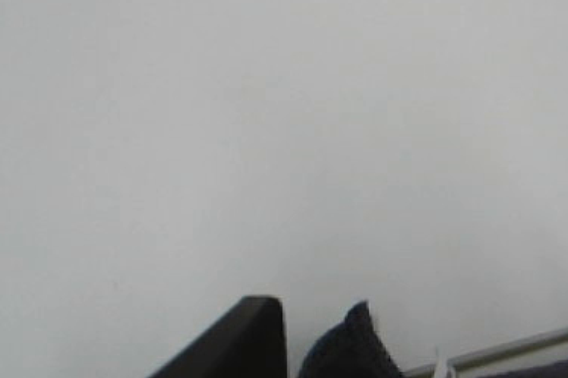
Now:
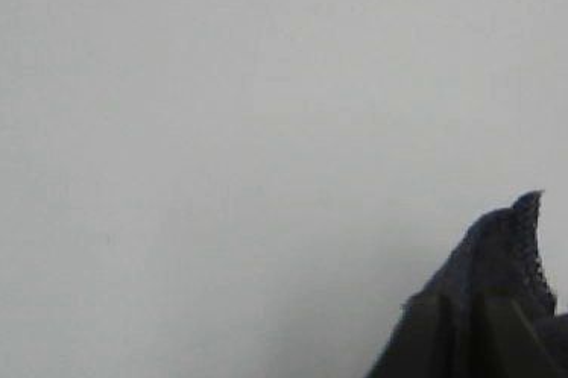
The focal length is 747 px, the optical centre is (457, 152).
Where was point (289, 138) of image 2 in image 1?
[254, 169]
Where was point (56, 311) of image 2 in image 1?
[80, 344]
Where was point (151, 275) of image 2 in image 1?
[152, 305]
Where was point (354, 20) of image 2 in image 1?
[301, 46]
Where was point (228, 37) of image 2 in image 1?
[191, 75]
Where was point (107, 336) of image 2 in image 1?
[124, 360]
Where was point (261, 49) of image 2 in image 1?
[222, 84]
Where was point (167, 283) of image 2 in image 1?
[167, 310]
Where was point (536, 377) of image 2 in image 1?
on the gripper
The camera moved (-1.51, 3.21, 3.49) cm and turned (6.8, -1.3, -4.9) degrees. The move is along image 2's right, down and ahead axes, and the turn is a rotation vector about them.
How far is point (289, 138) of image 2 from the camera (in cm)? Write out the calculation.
In image 1: (254, 169)
Lens distortion: small
With the camera's turn undone = (254, 169) rotated by (-6.8, 1.3, 4.9) degrees = (266, 241)
Shift in y = 241 - 138 = 103 px
Pixels from centre = 241 - 152 = 89 px
Depth = (focal length · move down - pixels from centre · move ahead) / shift = (747 · 3.21 - 89 · 3.49) / 103 = (2397.87 - 310.61) / 103 = 2087.26 / 103 = 20.3 cm
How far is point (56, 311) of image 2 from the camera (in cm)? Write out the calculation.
In image 1: (80, 344)
Lens distortion: small
With the camera's turn undone = (80, 344) rotated by (-6.8, 1.3, 4.9) degrees = (69, 405)
Shift in y = 405 - 311 = 94 px
Pixels from centre = 405 - 152 = 253 px
Depth = (focal length · move down - pixels from centre · move ahead) / shift = (747 · 3.21 - 253 · 3.49) / 94 = (2397.87 - 882.97) / 94 = 1514.9 / 94 = 16.1 cm
